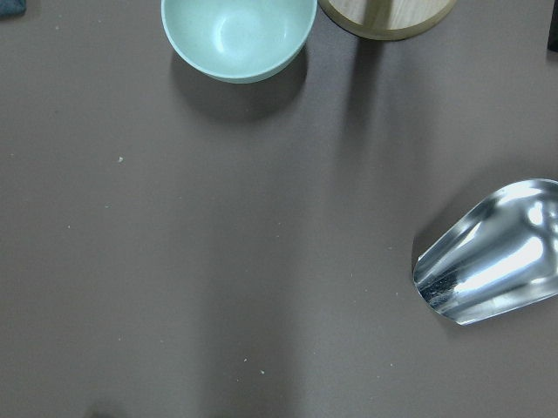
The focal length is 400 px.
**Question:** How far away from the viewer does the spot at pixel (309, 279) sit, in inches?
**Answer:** About 15 in

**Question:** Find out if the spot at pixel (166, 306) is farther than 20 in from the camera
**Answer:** No

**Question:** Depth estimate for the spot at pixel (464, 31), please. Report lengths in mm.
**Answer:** About 383 mm

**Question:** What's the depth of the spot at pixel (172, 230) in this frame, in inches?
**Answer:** About 15 in

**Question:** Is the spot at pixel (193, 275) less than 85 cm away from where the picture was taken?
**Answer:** Yes

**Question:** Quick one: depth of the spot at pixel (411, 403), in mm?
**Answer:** About 362 mm

